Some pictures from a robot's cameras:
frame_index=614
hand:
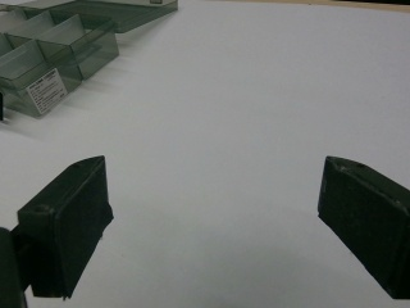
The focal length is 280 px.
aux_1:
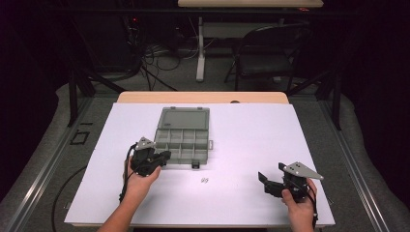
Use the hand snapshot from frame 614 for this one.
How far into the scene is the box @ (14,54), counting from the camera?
0.251 metres
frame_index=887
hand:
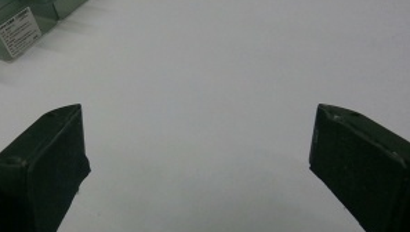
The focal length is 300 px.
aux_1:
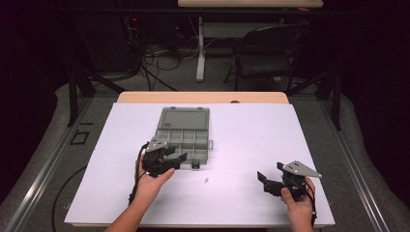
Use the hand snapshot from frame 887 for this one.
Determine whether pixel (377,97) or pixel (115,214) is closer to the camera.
Pixel (115,214)
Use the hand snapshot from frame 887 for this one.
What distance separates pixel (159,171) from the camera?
0.168 metres
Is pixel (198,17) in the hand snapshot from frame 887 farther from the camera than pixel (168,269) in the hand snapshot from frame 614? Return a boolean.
True
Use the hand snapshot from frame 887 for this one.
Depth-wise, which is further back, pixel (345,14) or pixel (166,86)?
Pixel (345,14)
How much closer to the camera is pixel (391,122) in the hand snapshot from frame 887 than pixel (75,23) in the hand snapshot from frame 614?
0.111 metres
